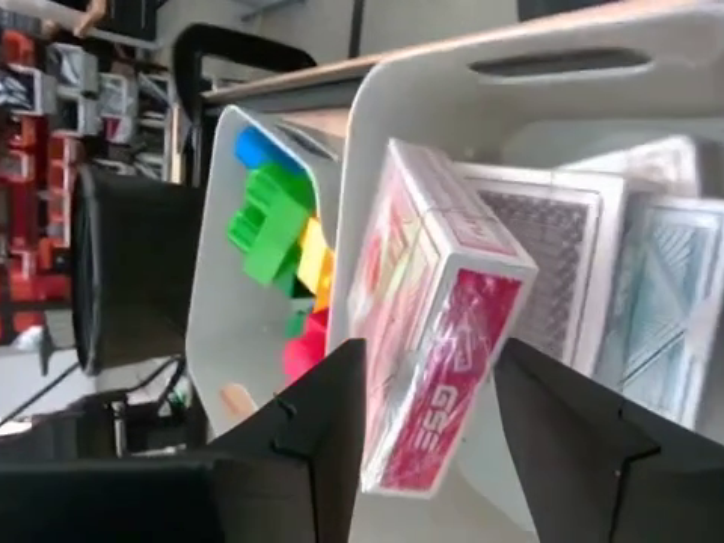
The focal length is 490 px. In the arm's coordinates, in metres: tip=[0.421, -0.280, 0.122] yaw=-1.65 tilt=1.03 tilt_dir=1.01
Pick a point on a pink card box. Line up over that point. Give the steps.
Pink card box: at (436, 340)
Where the gripper would land: (430, 358)
Offset right in the image ≈ 0.003 m
Offset up in the image ≈ 0.004 m
Image right, in the arm's axes = (cos(yaw), sin(yaw)) = (cos(-1.65), sin(-1.65)) = (-0.079, -0.997)
Image up, in the arm's axes = (-sin(yaw), cos(yaw)) = (0.997, -0.079)
Move = offset right × image right + offset up × image up = 0.003 × (-0.079, -0.997) + 0.004 × (0.997, -0.079) = (0.004, -0.003) m
Target = tip + move = (0.421, -0.280) + (0.004, -0.003) = (0.425, -0.283) m
Distance to move = √(0.004² + (-0.003)²) = 0.005 m
Lined up before moving (within 0.02 m)? 0.005 < 0.02, so yes
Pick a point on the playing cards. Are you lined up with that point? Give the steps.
Playing cards: at (653, 302)
Where the gripper would land: (430, 358)
Offset right in the image ≈ 0.014 m
Offset up in the image ≈ 0.012 m
Image right, in the arm's axes = (cos(yaw), sin(yaw)) = (cos(-1.65), sin(-1.65)) = (-0.079, -0.997)
Image up, in the arm's axes = (-sin(yaw), cos(yaw)) = (0.997, -0.079)
Move = offset right × image right + offset up × image up = 0.014 × (-0.079, -0.997) + 0.012 × (0.997, -0.079) = (0.011, -0.015) m
Target = tip + move = (0.421, -0.280) + (0.011, -0.015) = (0.432, -0.295) m
Distance to move = √(0.011² + (-0.015)²) = 0.019 m
Lined up (within 0.02 m)? 0.019 < 0.02, so yes
